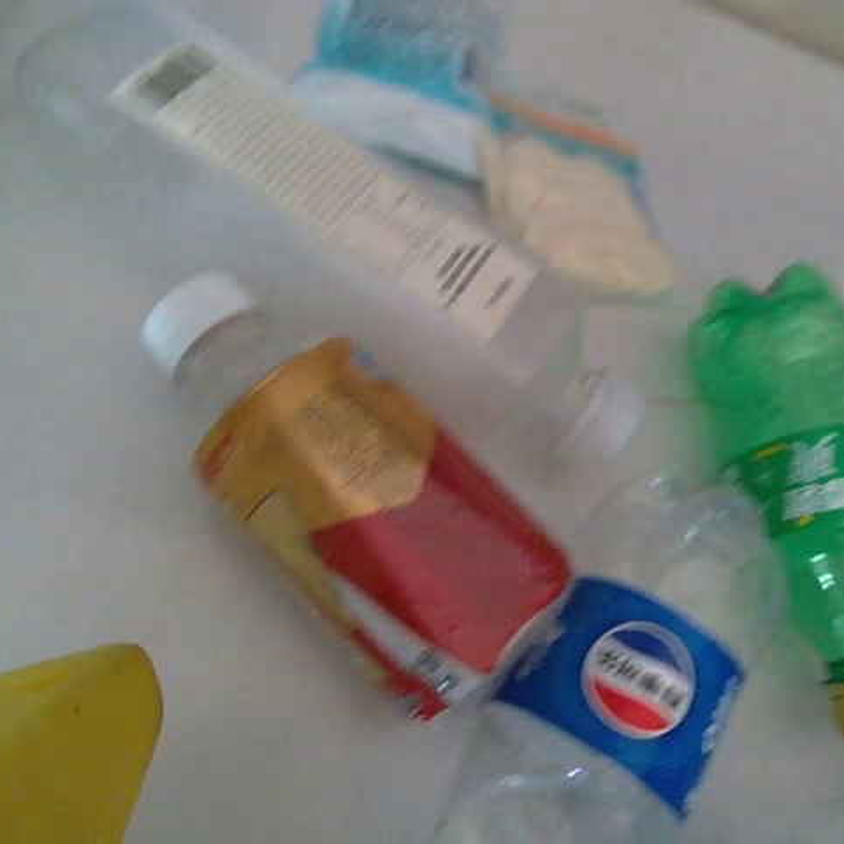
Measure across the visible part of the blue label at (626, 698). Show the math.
Real span ≈ 3.9 cm
Edges: (594, 750), (680, 615)
Span in the image = √((680 − 594)² + (750 − 615)²) = 160 px
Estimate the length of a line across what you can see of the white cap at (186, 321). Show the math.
Real span ≈ 3.1 cm
Edges: (148, 352), (237, 281)
Span in the image = √((237 − 148)² + (352 − 281)²) = 114 px
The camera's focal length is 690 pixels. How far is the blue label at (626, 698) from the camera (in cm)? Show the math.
Distance = focal length × real span ÷ span in the image = 690 × 3.9 ÷ 160 = 16.8 cm
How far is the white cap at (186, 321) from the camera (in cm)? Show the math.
Distance = focal length × real span ÷ span in the image = 690 × 3.1 ÷ 114 = 18.8 cm
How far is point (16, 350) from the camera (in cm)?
20.6
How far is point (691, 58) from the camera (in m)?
0.387
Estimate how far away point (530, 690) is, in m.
0.172
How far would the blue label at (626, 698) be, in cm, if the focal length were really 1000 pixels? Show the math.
Distance = focal length × real span ÷ span in the image = 1000 × 3.9 ÷ 160 = 24.4 cm
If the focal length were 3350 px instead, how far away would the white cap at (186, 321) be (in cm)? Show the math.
Distance = focal length × real span ÷ span in the image = 3350 × 3.1 ÷ 114 = 91.1 cm
